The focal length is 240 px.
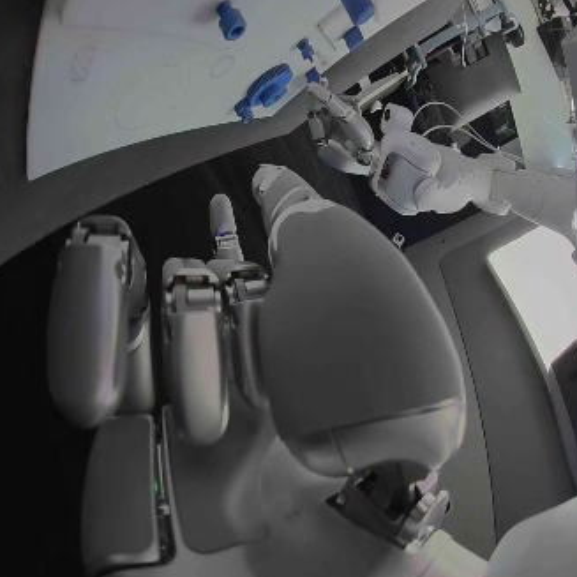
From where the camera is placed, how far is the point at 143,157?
217 millimetres

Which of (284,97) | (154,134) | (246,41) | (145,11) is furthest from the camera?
(284,97)

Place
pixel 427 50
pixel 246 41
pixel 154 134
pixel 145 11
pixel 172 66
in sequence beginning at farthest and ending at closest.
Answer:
pixel 427 50 → pixel 154 134 → pixel 246 41 → pixel 172 66 → pixel 145 11

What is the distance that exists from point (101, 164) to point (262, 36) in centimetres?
17.1

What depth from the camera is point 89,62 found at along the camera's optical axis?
6.6 centimetres

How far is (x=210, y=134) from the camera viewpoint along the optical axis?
0.974ft

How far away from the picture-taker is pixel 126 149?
17.6 centimetres

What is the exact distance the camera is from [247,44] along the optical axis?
14.5 centimetres

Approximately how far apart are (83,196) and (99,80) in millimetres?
148

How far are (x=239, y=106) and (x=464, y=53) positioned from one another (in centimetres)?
172.5

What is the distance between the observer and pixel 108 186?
0.207 metres

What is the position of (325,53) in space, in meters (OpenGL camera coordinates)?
(0.053, 0.253, -0.254)

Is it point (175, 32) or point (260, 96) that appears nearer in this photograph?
point (175, 32)

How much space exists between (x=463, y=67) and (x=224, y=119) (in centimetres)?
169.5

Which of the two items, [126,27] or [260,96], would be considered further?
[260,96]

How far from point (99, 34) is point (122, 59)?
2.5 centimetres

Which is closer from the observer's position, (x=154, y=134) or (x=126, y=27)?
(x=126, y=27)

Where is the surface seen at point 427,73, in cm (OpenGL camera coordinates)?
(101.8, 117.3, -121.6)

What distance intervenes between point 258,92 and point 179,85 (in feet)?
0.377

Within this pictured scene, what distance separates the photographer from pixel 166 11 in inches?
2.49

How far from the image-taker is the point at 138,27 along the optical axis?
0.061 m

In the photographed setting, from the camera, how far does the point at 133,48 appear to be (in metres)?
0.080

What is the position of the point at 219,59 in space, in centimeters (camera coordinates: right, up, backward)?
(-5.4, 14.0, -14.2)
